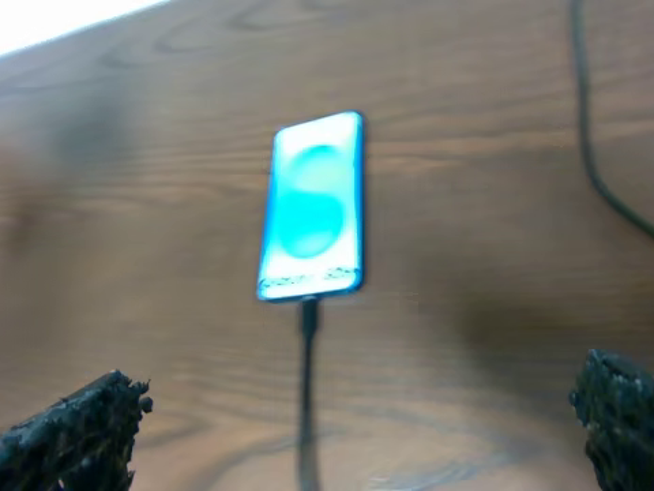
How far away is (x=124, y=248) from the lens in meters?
0.386

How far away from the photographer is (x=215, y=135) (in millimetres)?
416

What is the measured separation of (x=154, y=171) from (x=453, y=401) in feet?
1.099

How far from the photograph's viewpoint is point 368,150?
0.340m

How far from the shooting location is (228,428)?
274 millimetres

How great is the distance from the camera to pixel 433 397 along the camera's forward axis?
239 mm

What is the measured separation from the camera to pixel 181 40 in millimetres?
525

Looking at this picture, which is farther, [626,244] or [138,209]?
[138,209]

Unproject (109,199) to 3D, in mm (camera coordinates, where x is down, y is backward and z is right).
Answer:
(-44, -427, -206)

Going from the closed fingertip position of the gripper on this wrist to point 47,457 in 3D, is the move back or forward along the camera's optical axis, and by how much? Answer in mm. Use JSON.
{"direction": "back", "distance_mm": 26}

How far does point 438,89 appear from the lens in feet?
1.131

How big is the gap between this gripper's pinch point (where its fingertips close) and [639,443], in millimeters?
56

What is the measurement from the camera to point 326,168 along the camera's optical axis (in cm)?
33.4

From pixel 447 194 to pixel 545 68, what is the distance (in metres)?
0.126

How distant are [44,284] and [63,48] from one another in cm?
41.1

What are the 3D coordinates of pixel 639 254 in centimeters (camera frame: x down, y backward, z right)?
(0.5, -23.5, 17.2)

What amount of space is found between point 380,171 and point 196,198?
16.3cm

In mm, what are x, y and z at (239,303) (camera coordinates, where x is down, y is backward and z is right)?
(41, -316, -62)

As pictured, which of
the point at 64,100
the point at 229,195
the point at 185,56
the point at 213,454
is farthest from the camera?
the point at 64,100

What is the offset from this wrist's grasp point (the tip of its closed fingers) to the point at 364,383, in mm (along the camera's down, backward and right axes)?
(46, -162, 19)

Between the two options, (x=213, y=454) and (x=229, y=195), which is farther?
(x=229, y=195)

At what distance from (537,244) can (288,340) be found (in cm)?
16.5

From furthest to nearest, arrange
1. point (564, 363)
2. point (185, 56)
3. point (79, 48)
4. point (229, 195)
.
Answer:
point (79, 48), point (185, 56), point (229, 195), point (564, 363)

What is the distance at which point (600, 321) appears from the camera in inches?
8.91

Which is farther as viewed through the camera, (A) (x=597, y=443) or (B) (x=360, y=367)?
(B) (x=360, y=367)

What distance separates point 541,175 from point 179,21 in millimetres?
480

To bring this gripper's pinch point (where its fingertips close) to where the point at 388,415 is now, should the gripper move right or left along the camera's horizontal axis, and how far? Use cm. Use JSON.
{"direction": "right", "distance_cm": 3.1}
